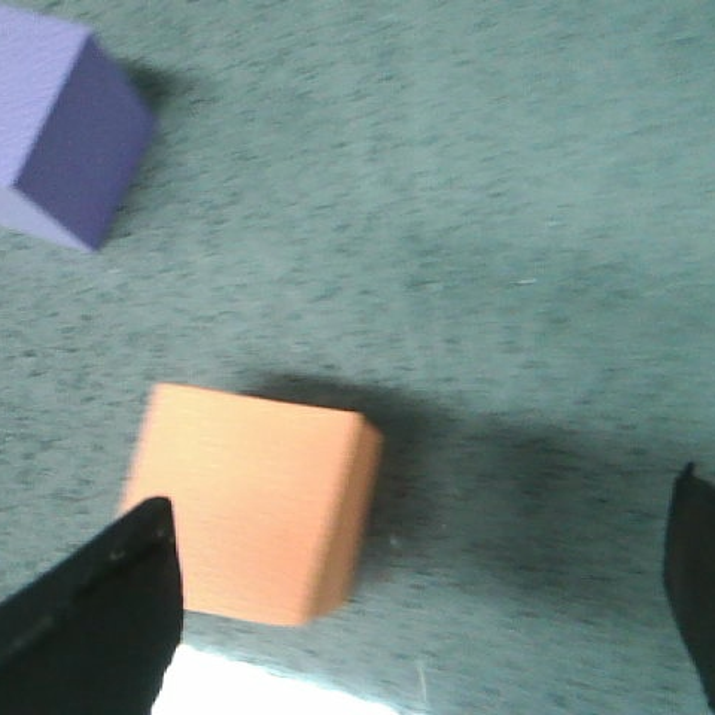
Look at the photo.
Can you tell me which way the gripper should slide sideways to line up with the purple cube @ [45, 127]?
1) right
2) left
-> 2
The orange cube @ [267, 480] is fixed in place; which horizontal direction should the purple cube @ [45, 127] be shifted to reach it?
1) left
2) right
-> 2
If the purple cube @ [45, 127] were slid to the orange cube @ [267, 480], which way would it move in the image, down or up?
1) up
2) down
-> 2
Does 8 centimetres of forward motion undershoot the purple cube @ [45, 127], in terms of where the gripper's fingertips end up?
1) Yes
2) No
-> 1
